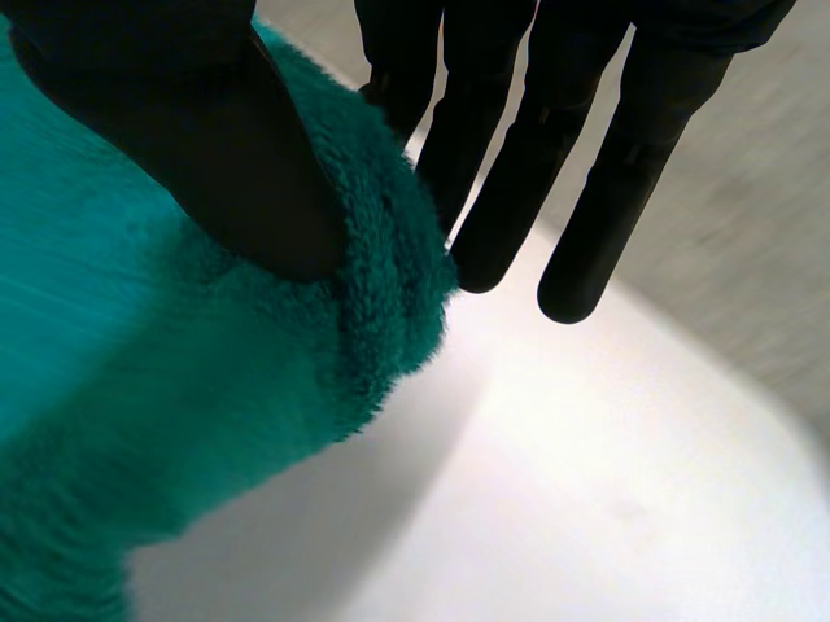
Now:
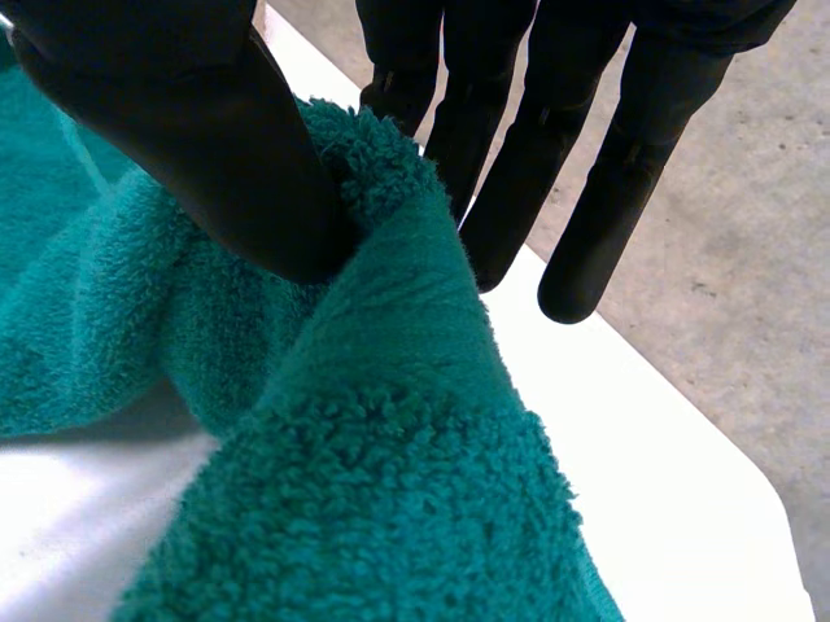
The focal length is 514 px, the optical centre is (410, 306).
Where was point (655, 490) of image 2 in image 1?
[704, 451]
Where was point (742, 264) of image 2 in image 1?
[751, 210]
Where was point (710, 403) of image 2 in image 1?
[729, 353]
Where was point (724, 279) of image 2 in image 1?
[733, 227]
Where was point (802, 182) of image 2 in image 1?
[807, 118]
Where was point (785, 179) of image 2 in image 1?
[789, 117]
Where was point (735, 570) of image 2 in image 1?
[793, 520]
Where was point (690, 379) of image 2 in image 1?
[707, 331]
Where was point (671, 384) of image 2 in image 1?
[689, 338]
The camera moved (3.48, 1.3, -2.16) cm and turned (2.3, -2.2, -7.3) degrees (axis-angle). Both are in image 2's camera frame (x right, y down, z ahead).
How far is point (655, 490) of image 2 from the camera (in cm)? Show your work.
Match in image 1: (704, 451)
Lens distortion: small
With the camera's turn undone = (704, 451) rotated by (-2.3, 2.2, 7.3) degrees = (712, 516)
Parallax in x = 712 − 655 = 57 px
Pixels from centre = 712 − 410 = 302 px
Depth = (focal length × move right − pixels from centre × move ahead) / parallax = (514 × 3.48 − 302 × (-2.16)) / 57 = (1788.72 − (-652.32)) / 57 = 2441.04 / 57 = 42.8 cm
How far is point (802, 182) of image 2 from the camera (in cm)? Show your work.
Match in image 1: (807, 118)
Lens distortion: small
With the camera's turn undone = (807, 118) rotated by (-2.3, 2.2, 7.3) degrees = (854, 189)
Parallax in x = 854 − 802 = 52 px
Pixels from centre = 854 − 410 = 444 px
Depth = (focal length × move right − pixels from centre × move ahead) / parallax = (514 × 3.48 − 444 × (-2.16)) / 52 = (1788.72 − (-959.04)) / 52 = 2747.76 / 52 = 52.8 cm
